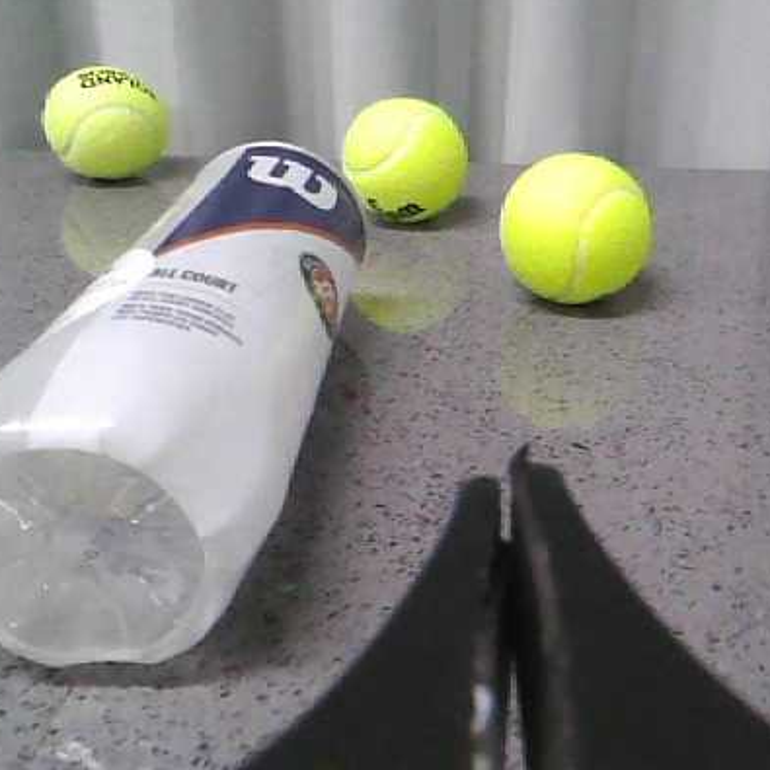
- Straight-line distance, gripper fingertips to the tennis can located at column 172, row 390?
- 4.9 in
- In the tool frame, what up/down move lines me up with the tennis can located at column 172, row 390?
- down 1.1 in
